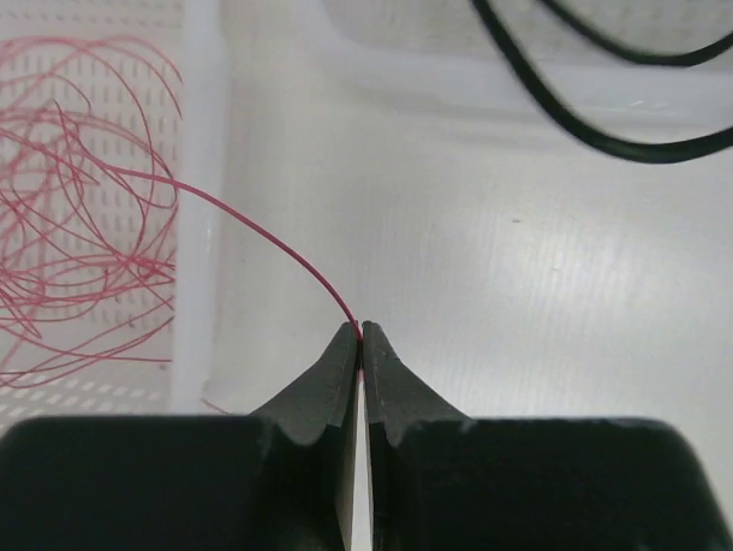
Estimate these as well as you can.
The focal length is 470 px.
**Question:** Verify: the white perforated plastic basket seen at (201, 126) has smaller depth from the camera than the surface at (284, 128). (Y/N)
**Answer:** Y

**Question:** Tell me whether the surface at (11, 365) is closer to the camera than the surface at (380, 182). (Y/N)
**Answer:** N

**Question:** Quick one: depth of the surface at (344, 117) (centimetres)? Tell me briefly.
**Answer:** The surface at (344, 117) sits about 28.2 centimetres away.

**Question:** For this image, determine the depth of the surface at (445, 431). Report lengths in centimetres. Tell me briefly.
**Answer:** The surface at (445, 431) sits about 3.3 centimetres away.

**Question:** i need the depth for the surface at (416, 339)
Report lengths in centimetres. Tell me briefly.
**Answer:** The camera is 29.4 centimetres from the surface at (416, 339).

